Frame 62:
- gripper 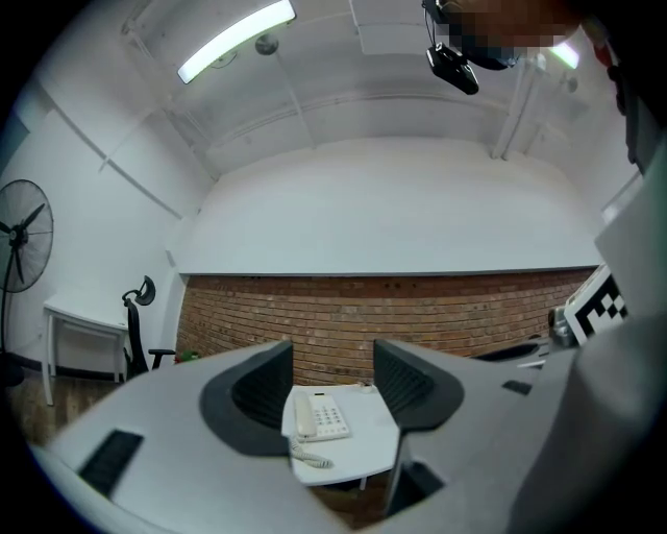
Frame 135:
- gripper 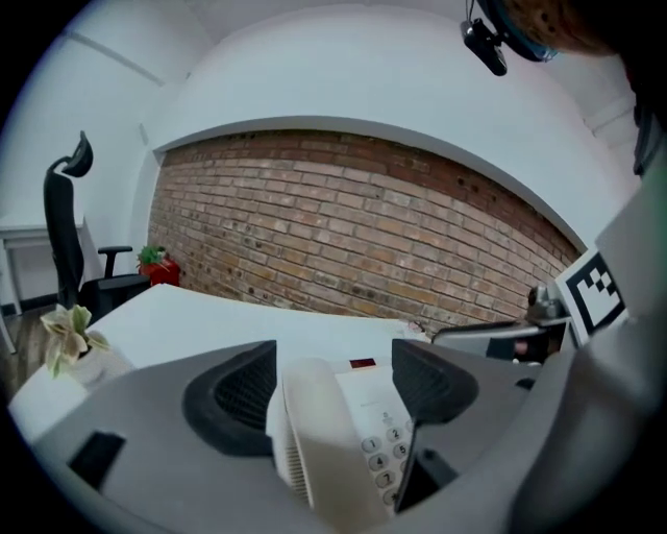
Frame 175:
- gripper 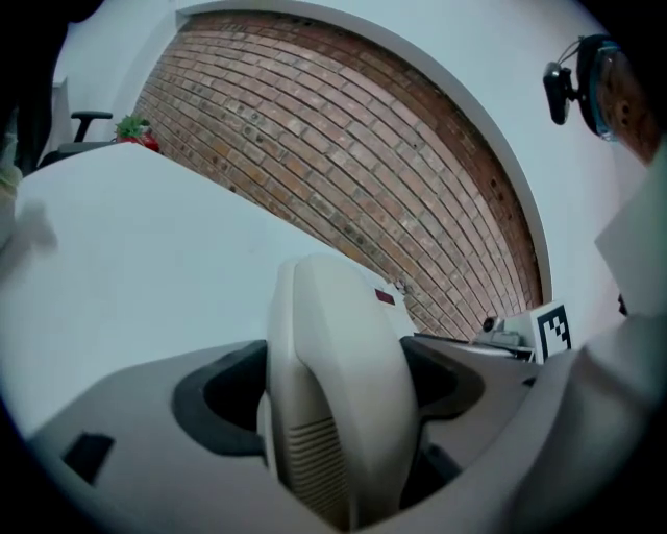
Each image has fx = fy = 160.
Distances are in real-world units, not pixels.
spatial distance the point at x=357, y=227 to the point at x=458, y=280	0.53 m
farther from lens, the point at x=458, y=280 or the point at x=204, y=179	the point at x=458, y=280
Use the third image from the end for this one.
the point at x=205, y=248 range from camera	1.44 m
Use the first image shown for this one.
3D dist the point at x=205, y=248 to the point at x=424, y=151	2.54 m
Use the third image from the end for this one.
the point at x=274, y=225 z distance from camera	1.29 m
